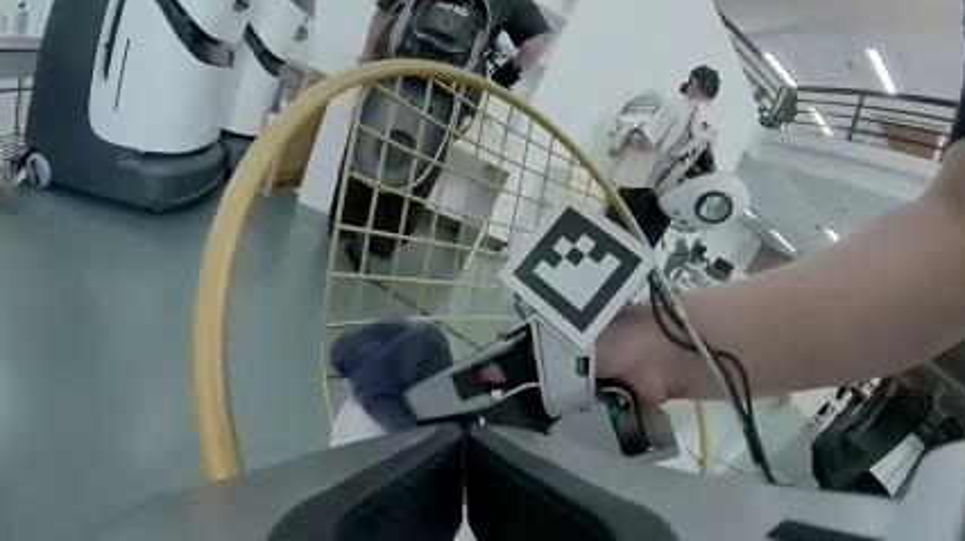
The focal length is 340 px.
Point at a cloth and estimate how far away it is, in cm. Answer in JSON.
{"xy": [386, 358], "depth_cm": 25.4}
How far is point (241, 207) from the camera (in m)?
0.126
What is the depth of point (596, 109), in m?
2.027
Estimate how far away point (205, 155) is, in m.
1.183
